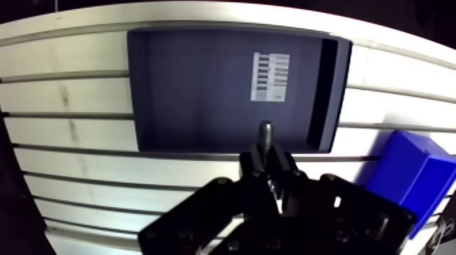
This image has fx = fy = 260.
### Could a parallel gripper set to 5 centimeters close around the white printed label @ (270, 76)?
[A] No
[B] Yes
B

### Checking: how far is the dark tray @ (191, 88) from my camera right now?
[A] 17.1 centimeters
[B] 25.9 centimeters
B

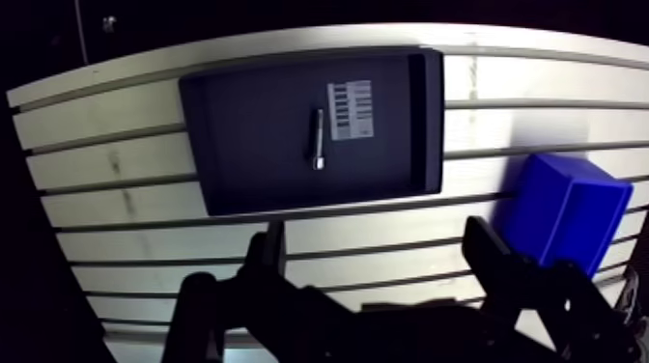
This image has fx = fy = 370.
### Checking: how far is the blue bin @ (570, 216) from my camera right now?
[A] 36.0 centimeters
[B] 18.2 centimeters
A

